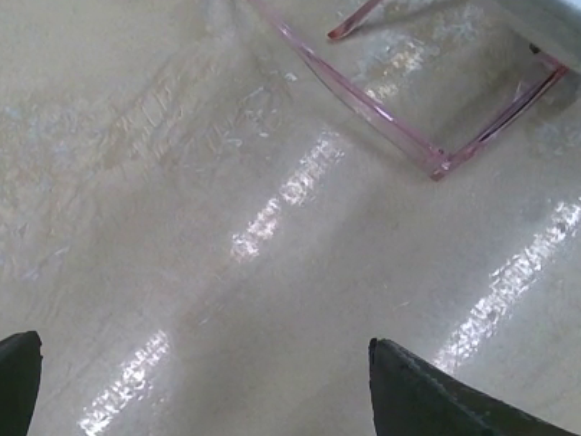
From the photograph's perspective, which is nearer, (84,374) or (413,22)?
(84,374)

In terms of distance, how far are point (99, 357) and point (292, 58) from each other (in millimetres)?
165

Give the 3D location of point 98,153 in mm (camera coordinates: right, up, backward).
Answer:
(-91, 31, -261)

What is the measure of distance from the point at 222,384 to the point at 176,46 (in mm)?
160

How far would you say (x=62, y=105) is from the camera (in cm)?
26.4

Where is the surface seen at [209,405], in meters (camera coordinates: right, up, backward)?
(-0.036, -0.083, -0.241)

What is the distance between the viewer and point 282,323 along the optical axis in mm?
249

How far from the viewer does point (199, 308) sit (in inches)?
9.80

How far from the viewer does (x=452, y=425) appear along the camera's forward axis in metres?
0.095

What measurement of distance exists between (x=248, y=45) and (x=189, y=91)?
0.036 m

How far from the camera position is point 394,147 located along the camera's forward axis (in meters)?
0.264

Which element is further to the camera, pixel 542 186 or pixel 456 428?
pixel 542 186

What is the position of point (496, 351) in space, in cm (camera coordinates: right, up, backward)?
(8.9, -5.8, -24.8)

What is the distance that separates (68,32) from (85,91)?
0.032 meters

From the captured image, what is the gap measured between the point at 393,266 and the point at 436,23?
0.380ft

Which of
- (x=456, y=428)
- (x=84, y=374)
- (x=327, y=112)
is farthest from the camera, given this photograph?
(x=327, y=112)

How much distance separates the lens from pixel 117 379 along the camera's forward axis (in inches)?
9.54

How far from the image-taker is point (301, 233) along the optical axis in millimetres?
256

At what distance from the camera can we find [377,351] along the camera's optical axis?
14.3 cm

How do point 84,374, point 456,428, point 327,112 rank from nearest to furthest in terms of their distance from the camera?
point 456,428 → point 84,374 → point 327,112

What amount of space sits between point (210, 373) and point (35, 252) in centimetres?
10.0

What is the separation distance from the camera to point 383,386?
13.5 cm

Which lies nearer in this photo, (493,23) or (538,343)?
(538,343)
